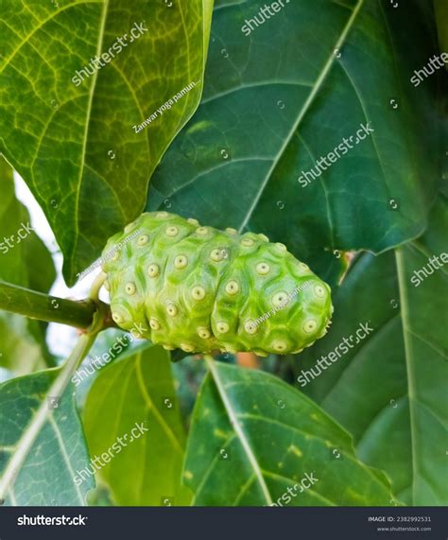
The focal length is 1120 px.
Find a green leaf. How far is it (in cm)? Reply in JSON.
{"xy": [270, 446], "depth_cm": 47.8}
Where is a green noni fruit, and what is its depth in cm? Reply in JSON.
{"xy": [212, 287], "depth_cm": 38.0}
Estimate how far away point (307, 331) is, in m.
0.378
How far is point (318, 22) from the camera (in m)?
0.444
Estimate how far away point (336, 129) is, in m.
0.445
